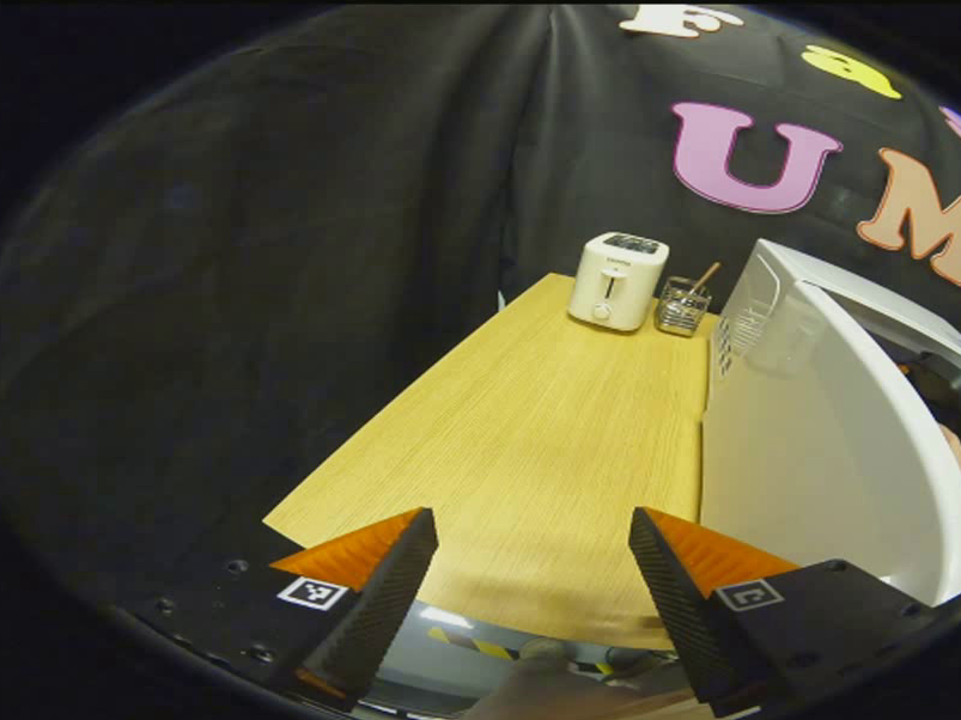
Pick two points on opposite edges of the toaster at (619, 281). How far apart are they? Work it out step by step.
True span ~ 12.4 cm
Edges: (577, 270), (655, 291)
Span in pixels = sqrt((655 - 577)**2 + (291 - 270)**2) = 81 px
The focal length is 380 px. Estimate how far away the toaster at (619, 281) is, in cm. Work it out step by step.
Depth = focal length * true span / span in pixels = 380 * 12.4 / 81 = 58.2 cm
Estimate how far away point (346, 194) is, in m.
0.38
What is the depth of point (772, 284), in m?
0.35
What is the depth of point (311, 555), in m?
0.09
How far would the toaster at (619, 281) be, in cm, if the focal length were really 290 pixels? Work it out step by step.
Depth = focal length * true span / span in pixels = 290 * 12.4 / 81 = 44.4 cm
